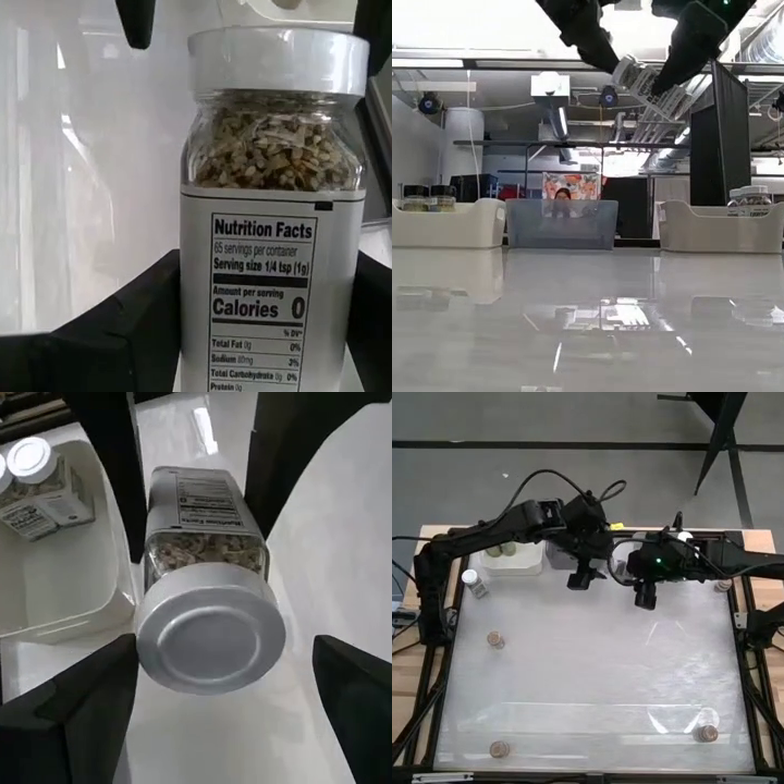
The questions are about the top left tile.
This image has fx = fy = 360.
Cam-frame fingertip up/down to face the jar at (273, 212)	up
